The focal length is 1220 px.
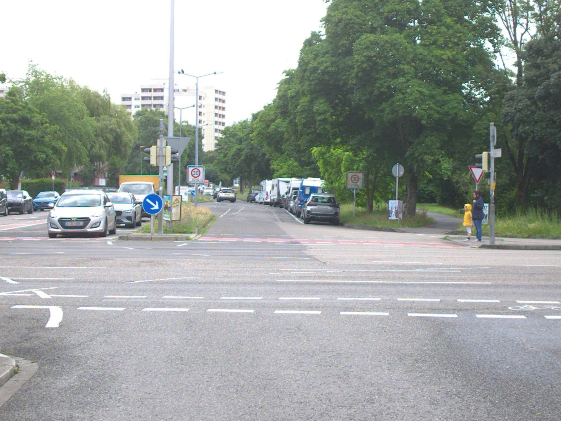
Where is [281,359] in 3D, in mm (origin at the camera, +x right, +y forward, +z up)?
(6, 9906, -1197)

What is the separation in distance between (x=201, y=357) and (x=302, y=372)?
3.32 feet

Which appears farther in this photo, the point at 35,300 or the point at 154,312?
the point at 35,300

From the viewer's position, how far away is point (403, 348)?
10441mm

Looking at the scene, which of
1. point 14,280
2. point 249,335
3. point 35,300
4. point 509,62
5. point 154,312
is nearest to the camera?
point 249,335

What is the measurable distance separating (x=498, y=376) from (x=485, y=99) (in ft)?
175

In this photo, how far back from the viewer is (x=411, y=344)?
10.7 m

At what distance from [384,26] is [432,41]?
1032cm

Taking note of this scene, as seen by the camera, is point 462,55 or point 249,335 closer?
point 249,335

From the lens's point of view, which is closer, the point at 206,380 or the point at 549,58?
the point at 206,380

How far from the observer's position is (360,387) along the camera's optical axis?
8.60m

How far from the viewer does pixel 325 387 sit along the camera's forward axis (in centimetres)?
867

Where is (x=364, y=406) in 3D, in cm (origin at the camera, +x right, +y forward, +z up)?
(54, 800, -127)

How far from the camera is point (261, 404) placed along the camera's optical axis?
8.12 meters

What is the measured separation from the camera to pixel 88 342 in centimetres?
1071

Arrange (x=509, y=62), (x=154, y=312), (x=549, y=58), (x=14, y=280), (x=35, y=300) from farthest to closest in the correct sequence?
(x=509, y=62), (x=549, y=58), (x=14, y=280), (x=35, y=300), (x=154, y=312)

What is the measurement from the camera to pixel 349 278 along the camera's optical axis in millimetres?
19152

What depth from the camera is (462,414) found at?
7.77 metres

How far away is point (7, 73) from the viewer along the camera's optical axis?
4522 centimetres

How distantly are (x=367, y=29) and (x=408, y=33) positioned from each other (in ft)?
7.32

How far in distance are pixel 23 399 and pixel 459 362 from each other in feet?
11.4

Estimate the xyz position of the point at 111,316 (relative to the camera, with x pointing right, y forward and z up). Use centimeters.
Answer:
(-172, 1248, -107)

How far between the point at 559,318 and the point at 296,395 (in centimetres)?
525
